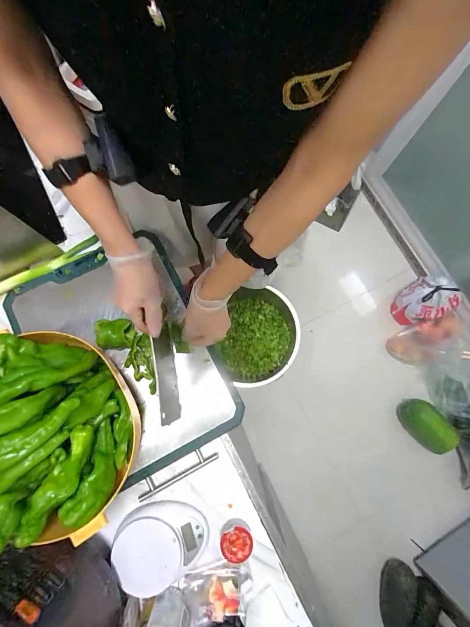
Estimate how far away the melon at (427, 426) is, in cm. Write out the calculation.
Endpoints: (403, 400), (453, 450)
Actual size ≈ 29.8 cm
Size in pixels = √((453 - 403)² + (450 - 400)²) = 71 px
Focal length ≈ 290 px
Depth = focal length · actual size / size in pixels = 290 · 29.8 / 71 = 121.7 cm
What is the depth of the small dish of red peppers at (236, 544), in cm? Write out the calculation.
Endpoints: (236, 518), (236, 564)
Actual size ≈ 7.7 cm
Size in pixels = 564 - 518 = 46 px
Depth = focal length · actual size / size in pixels = 290 · 7.7 / 46 = 48.5 cm
